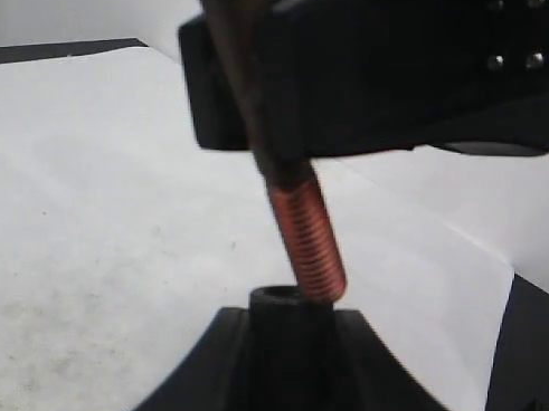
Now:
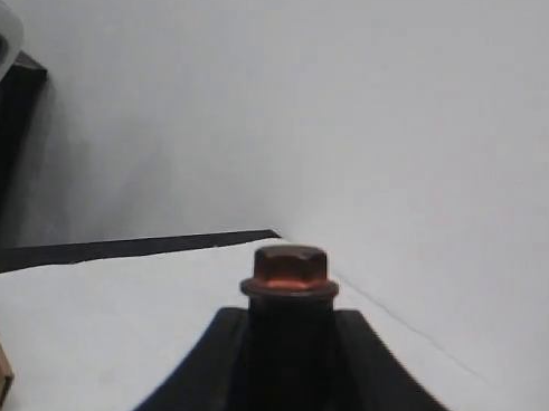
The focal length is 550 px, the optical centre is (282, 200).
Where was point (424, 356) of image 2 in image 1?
hidden
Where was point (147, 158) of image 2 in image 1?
out of view
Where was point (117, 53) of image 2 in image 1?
out of view
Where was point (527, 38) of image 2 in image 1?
out of view
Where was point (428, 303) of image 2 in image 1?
hidden
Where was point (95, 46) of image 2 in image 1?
out of view
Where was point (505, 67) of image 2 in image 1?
out of view
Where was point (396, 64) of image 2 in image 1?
out of view
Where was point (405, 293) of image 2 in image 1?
hidden
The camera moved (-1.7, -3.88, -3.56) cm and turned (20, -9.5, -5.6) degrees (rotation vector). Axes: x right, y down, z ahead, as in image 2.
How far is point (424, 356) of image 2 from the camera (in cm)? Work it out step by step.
Match in image 1: hidden, so can't triangulate
Estimated depth ≈ 74.1 cm
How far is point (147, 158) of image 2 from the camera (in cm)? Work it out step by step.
Match in image 1: out of view, so can't triangulate
Estimated depth ≈ 107.7 cm
